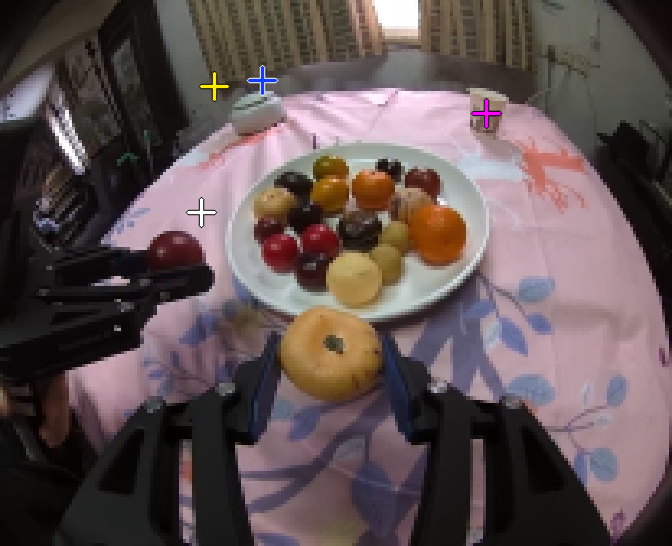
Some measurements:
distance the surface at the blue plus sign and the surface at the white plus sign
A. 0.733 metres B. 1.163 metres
B.
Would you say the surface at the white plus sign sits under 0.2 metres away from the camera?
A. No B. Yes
A.
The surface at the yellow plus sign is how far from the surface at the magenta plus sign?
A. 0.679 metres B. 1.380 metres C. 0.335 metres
B.
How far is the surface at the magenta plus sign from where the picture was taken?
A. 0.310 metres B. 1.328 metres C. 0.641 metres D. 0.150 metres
A.
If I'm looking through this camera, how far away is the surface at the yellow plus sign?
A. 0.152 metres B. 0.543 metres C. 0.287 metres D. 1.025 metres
D.
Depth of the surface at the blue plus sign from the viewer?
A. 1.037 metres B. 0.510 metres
A.
